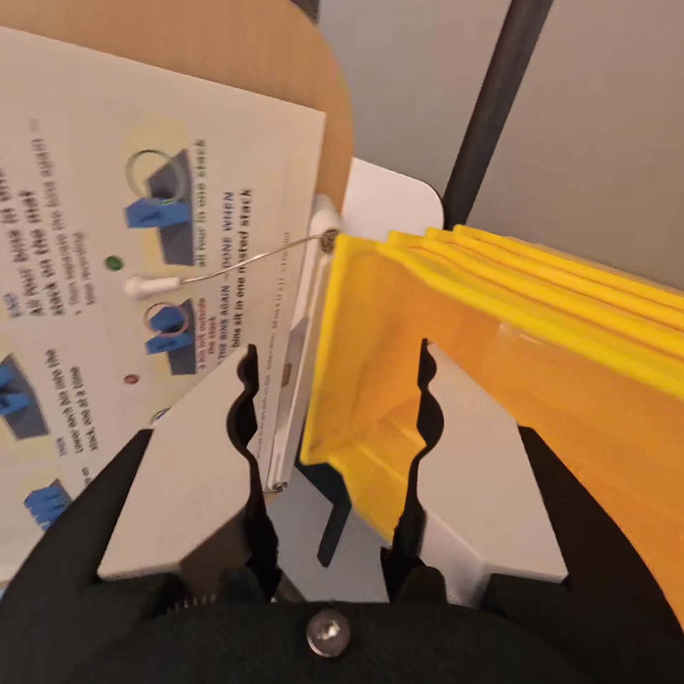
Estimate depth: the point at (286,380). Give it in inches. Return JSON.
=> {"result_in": 9}
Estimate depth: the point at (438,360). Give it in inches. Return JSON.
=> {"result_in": 5}
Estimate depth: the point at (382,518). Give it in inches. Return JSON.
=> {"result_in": 6}
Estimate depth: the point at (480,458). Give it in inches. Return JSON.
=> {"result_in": 3}
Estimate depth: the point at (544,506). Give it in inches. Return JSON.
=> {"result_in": 3}
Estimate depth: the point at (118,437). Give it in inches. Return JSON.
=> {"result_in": 8}
